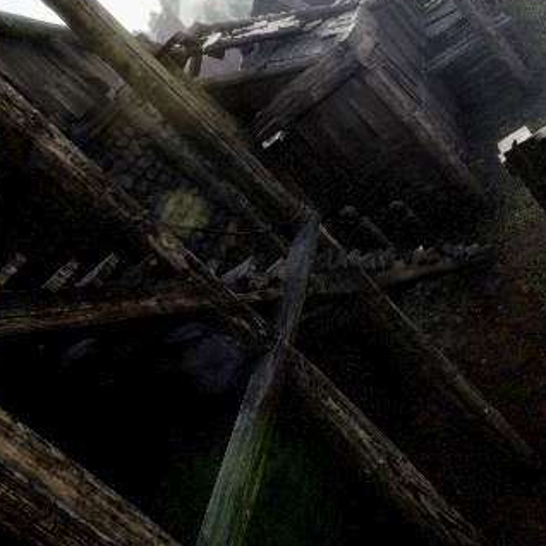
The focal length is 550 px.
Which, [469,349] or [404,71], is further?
[404,71]

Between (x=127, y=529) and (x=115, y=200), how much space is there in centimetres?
249

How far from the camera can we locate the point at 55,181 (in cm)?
416

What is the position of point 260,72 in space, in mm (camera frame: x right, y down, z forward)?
(-433, -5110, 14143)

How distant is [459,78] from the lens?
73.1 feet

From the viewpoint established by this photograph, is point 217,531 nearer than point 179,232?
Yes

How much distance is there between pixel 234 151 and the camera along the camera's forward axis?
6.42 meters

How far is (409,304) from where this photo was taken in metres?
13.3

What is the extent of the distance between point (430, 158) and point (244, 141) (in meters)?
5.16

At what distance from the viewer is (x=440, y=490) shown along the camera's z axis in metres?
9.12

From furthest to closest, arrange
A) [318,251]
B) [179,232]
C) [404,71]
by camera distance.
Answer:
[404,71], [179,232], [318,251]

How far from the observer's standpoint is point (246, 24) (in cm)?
1719

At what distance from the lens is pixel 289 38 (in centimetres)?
1613

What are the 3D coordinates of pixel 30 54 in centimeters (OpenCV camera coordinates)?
(-378, -338, 804)

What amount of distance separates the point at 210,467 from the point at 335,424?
2040 millimetres

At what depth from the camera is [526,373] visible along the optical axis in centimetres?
980

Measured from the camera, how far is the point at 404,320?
7.48 meters

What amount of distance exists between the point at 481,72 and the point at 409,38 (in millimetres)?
3748

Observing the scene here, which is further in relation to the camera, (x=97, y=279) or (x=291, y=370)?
(x=291, y=370)

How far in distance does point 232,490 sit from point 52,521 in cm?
139

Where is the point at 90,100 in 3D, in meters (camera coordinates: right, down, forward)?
(-3.01, -2.81, 8.60)

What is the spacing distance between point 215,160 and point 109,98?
2.59 m

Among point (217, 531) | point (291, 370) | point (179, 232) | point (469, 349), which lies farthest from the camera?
point (469, 349)
